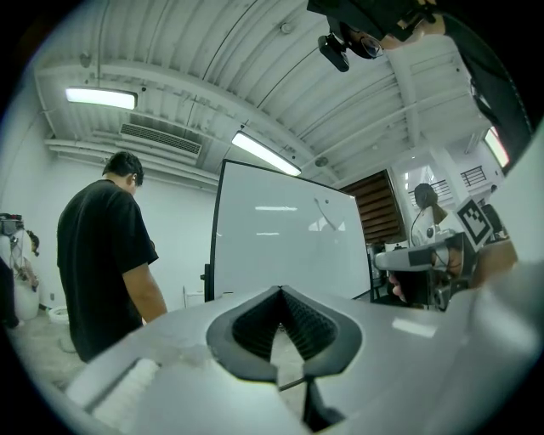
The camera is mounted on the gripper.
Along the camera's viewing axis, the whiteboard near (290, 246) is 686 millimetres out.
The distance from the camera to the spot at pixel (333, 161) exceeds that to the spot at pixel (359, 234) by 1173 millimetres.
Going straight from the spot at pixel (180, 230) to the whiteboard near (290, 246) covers 1986 millimetres.
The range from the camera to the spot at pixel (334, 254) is 803 millimetres.
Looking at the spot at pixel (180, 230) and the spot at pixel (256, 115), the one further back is the spot at pixel (180, 230).
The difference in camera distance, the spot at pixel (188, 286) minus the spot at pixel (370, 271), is 738 millimetres.
